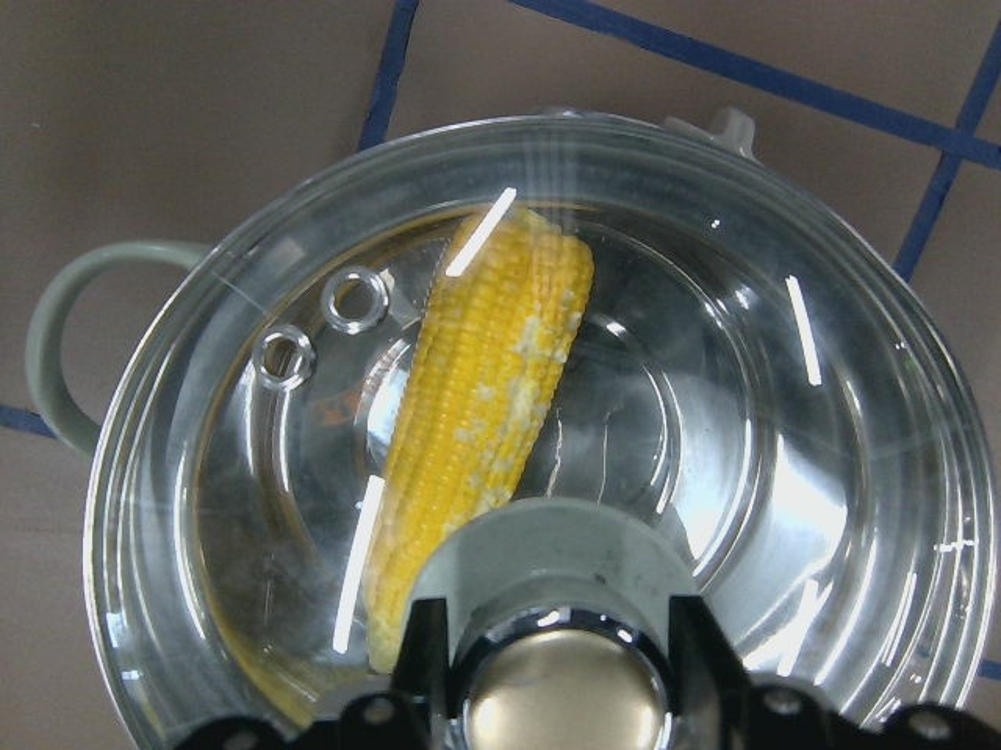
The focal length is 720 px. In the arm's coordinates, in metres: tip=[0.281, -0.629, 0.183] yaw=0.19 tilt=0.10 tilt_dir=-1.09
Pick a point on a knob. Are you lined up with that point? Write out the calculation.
Knob: pixel (556, 707)
Going straight down, the gripper lands at: (558, 641)
Error right in the image ~ -0.003 m
Error up in the image ~ 0.001 m
Image right, in the arm's axes = (cos(yaw), sin(yaw)) = (cos(0.19), sin(0.19)) = (0.982, 0.189)
Image up, in the arm's axes = (-sin(yaw), cos(yaw)) = (-0.189, 0.982)
Move = error right * image right + error up * image up = -0.003 * (0.982, 0.189) + 0.001 * (-0.189, 0.982) = (-0.003, 0.000) m
Target = tip + move = (0.281, -0.629) + (-0.003, 0.000) = (0.278, -0.629) m
Distance to move = sqrt((-0.003)**2 + 0.000**2) = 0.003 m
Lined up (within 0.02 m)? 0.003 < 0.02, so yes
